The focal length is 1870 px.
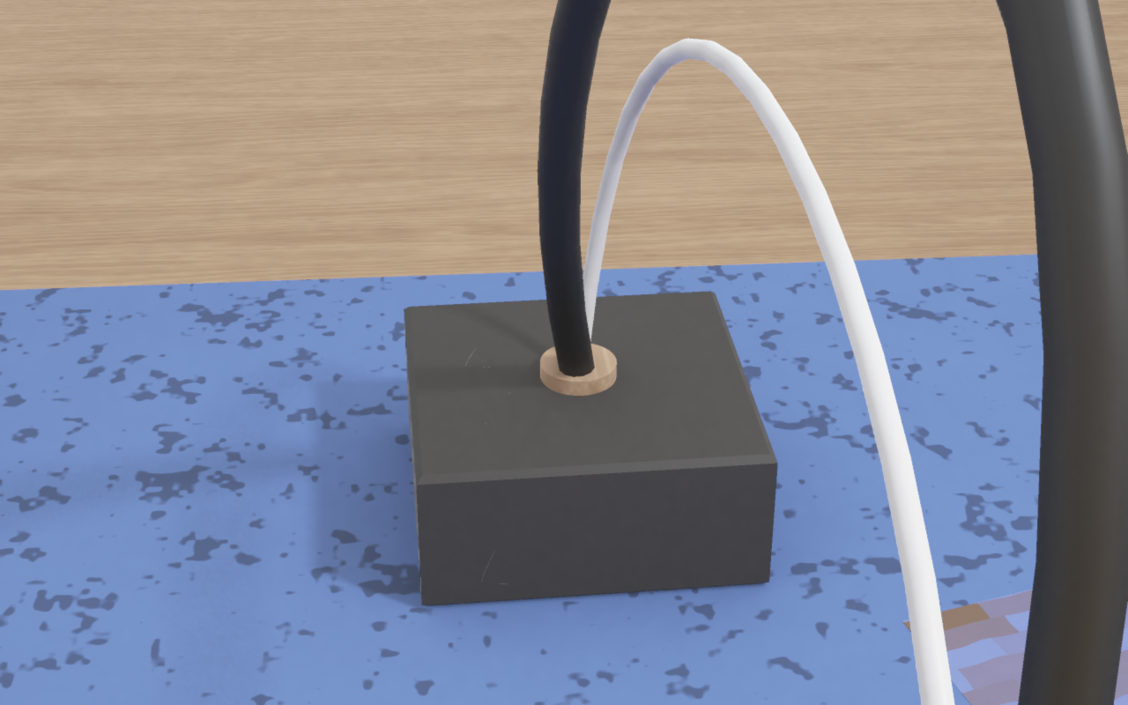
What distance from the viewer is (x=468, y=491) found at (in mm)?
537

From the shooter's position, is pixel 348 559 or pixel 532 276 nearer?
pixel 348 559

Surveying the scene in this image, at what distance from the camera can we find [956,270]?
0.743m

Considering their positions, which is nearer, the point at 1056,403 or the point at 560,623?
the point at 1056,403

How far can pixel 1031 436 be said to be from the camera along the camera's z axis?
2.098 feet

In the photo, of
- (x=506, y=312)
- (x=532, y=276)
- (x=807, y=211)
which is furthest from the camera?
(x=532, y=276)

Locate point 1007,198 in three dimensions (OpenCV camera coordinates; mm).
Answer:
(677, -235, 2847)

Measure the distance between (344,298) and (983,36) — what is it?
9.498 ft

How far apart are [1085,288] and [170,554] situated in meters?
0.416

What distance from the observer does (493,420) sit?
0.560 m

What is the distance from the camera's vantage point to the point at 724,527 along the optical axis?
55.4cm

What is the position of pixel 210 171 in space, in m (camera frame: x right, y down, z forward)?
(-0.555, -0.284, 2.928)

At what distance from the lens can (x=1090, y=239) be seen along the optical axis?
0.214 metres

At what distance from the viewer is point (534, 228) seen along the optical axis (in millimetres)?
2759

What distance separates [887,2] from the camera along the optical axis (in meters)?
3.586

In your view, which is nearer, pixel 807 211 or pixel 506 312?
pixel 807 211

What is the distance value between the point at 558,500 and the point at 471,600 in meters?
0.043

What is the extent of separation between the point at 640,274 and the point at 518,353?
0.156 m

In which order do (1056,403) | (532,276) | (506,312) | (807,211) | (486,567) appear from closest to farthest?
(1056,403), (807,211), (486,567), (506,312), (532,276)

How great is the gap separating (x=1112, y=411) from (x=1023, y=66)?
1.64 inches

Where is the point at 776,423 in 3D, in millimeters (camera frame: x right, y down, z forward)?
(74, 25, 647)

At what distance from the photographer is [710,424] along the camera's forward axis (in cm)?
55.8
